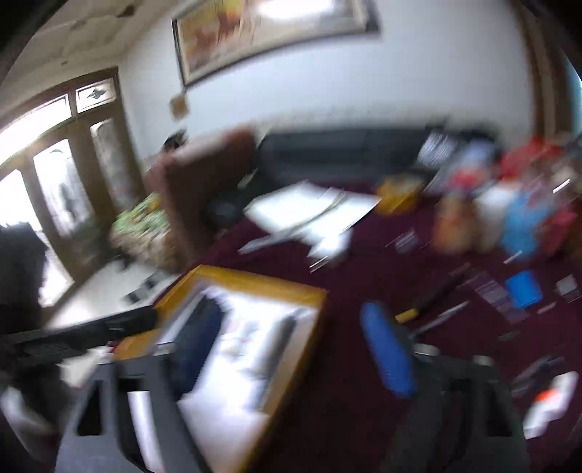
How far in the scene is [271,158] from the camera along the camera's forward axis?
1584 millimetres

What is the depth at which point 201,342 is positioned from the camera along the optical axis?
8.1 cm

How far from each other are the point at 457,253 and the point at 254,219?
1.550 feet

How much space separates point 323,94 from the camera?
4.561 feet

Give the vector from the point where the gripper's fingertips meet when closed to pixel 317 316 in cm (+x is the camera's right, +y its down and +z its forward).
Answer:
(3.0, 5.0, 13.9)

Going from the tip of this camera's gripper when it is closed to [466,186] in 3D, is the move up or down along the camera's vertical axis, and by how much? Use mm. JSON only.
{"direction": "up", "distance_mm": 138}

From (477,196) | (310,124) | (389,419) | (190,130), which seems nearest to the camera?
(389,419)

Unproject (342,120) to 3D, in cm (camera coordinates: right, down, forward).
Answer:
(37.4, -94.0, 145.7)

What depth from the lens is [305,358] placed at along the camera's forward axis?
0.780 feet

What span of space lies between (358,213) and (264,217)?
0.229 meters

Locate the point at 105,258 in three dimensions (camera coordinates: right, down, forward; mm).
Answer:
(-2487, 170, 2204)

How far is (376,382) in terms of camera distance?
20.3cm

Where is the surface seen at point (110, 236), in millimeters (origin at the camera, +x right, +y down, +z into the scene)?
(-2033, -105, 1885)

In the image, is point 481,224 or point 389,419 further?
point 481,224

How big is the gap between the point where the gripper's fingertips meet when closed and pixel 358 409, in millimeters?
158

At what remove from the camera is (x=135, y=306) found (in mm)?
1467

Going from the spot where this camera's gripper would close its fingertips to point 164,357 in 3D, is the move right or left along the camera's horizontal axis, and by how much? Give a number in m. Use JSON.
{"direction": "left", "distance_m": 0.048}

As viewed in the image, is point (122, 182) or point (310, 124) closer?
point (310, 124)

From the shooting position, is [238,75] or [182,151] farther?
[238,75]

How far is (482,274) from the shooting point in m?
0.282

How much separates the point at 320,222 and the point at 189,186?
1.102 meters

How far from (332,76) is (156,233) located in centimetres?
178.7

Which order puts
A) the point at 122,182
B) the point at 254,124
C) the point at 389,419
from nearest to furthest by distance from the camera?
the point at 389,419, the point at 254,124, the point at 122,182

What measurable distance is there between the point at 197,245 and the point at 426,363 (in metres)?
1.550

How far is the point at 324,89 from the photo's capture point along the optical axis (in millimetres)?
1366

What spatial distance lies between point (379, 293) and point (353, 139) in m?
1.285

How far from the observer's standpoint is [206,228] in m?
1.473
